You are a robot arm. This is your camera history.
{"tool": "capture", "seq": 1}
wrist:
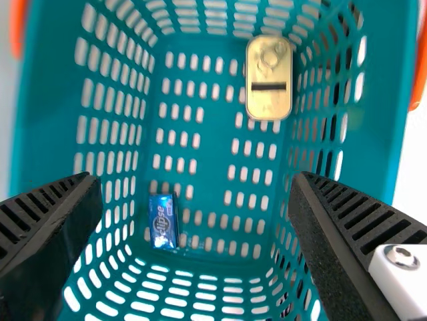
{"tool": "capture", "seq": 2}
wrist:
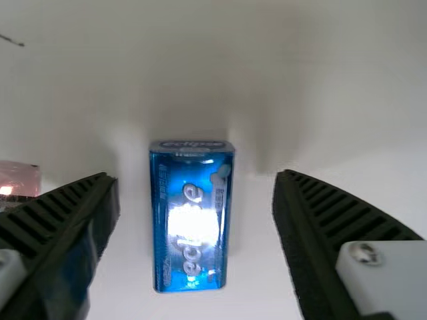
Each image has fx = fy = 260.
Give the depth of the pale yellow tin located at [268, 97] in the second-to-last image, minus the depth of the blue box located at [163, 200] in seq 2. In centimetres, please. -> 20 cm
